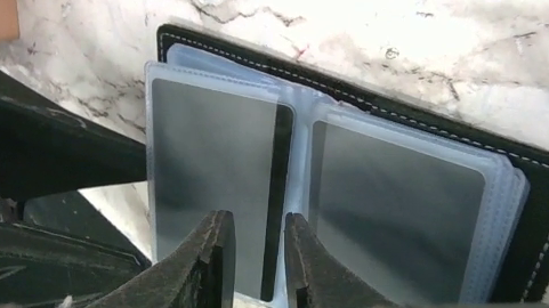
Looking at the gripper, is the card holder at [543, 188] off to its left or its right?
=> Right, I think.
